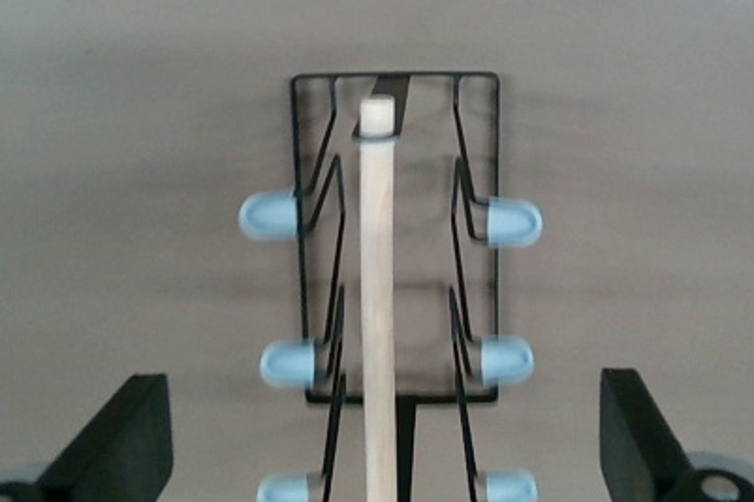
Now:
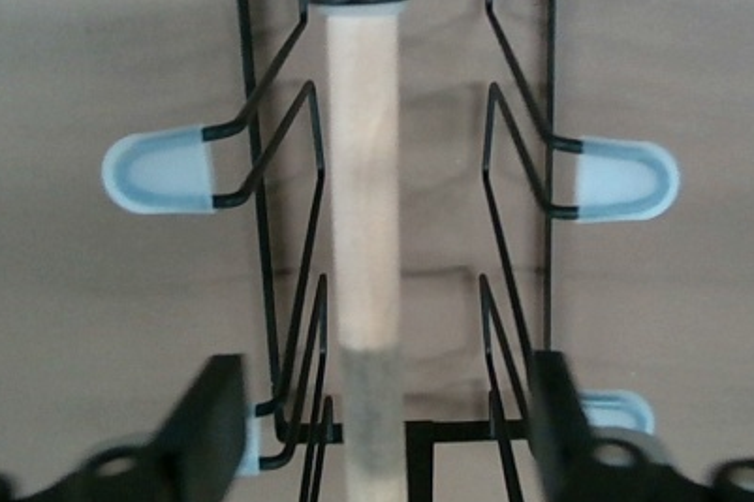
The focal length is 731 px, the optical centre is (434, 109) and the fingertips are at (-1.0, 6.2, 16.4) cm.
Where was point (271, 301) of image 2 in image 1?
[305, 303]
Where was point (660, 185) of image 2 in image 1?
[531, 225]
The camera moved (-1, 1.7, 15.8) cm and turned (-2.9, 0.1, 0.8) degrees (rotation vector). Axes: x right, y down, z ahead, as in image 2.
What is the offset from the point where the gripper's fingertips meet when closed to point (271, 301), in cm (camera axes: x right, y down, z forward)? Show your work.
Same point in image 1: (305, 303)
Lens distortion: small
Corrected for the turn = (305, 303) rotated by (2.9, -0.1, -0.8) degrees = (308, 266)
Shift in x = 308 - 271 = 37 px
Pixels from centre = 308 - 434 = -126 px
Depth = (focal length * move right - pixels from centre * move ahead) / shift = (731 * (-1) - (-126) * 15.8) / 37 = (-731 - (-1990.8)) / 37 = 1259.8 / 37 = 34.0 cm
Right of the camera = (x - centre x) * depth / focal length = (271 - 434) * 34.0 / 731 = -7.6 cm
Down from the camera = (y - centre y) * depth / focal length = (301 - 109) * 34.0 / 731 = 8.9 cm
From the fingertips = (right, down, depth) - fingertips = (-7.6, 8.9, 34.0) - (-1.0, 6.2, 16.4) = (-6.6, 2.7, 17.6) cm
Between the fingers? no
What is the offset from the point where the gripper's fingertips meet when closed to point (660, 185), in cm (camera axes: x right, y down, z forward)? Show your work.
Same point in image 1: (531, 225)
Lens distortion: small
Corrected for the turn = (531, 225) rotated by (2.9, -0.1, -0.8) degrees = (530, 186)
Shift in x = 530 - 660 = -130 px
Pixels from centre = 530 - 434 = 96 px
Depth = (focal length * move right - pixels from centre * move ahead) / shift = (731 * (-1) - 96 * 15.8) / (-130) = (-731 - 1516.8) / (-130) = -2247.8 / (-130) = 17.3 cm
Right of the camera = (x - centre x) * depth / focal length = (660 - 434) * 17.3 / 731 = 5.3 cm
Down from the camera = (y - centre y) * depth / focal length = (185 - 109) * 17.3 / 731 = 1.8 cm
From the fingertips = (right, down, depth) - fingertips = (5.3, 1.8, 17.3) - (-1.0, 6.2, 16.4) = (6.3, -4.4, 0.9) cm
Between the fingers? no
